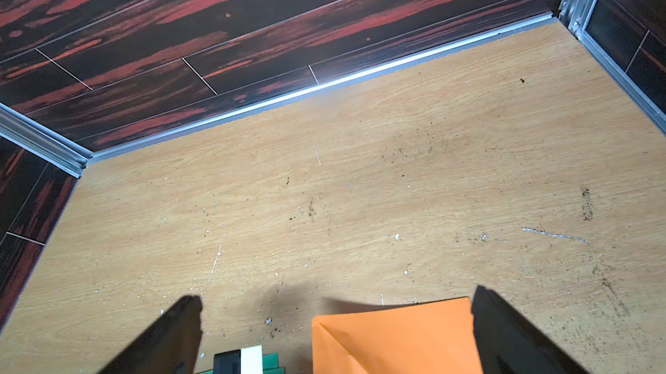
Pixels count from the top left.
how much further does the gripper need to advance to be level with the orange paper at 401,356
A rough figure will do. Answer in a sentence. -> Measured along the approach axis, the fingertips are short of the orange paper at 401,356 by 13 cm.
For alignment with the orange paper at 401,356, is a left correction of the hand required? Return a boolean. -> false
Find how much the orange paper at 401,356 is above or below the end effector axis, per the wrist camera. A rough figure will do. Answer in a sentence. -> According to the wrist camera, the orange paper at 401,356 sits relative to the claw's center line at 26 cm down.
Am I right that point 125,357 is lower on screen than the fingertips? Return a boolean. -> True.
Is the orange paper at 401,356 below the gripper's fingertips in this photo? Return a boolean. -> True.
